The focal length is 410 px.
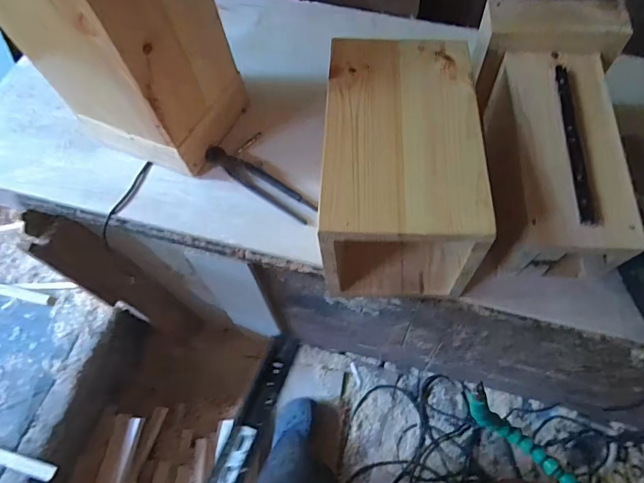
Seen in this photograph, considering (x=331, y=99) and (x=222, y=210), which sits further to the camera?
(x=222, y=210)

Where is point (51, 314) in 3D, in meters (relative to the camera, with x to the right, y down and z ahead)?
(-0.669, 0.185, 1.114)

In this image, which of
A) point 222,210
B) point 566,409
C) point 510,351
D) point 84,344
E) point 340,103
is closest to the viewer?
point 340,103

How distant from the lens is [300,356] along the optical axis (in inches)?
53.46

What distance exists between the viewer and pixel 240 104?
0.765m

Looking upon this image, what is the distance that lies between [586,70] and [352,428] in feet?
3.685

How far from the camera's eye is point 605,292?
1.816ft

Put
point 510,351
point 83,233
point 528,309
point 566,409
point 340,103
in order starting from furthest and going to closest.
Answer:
1. point 566,409
2. point 510,351
3. point 83,233
4. point 528,309
5. point 340,103

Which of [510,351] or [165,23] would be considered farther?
[510,351]

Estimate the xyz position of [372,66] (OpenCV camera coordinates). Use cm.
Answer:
(7.0, -23.3, 53.7)

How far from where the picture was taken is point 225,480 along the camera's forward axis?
0.420 metres

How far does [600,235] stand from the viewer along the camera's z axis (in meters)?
0.459

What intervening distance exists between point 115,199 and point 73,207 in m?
0.077

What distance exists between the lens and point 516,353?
37.00 inches

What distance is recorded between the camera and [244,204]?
27.79 inches

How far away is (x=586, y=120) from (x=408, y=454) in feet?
3.494

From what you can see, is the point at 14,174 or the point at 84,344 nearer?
the point at 14,174

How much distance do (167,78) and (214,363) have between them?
1054 millimetres

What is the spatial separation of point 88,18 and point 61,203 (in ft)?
1.230

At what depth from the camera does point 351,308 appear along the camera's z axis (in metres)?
0.968

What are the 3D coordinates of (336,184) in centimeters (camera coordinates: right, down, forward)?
(1.8, -6.4, 45.4)

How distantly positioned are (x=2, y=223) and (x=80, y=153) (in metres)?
0.628

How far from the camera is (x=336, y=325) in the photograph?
3.577 feet
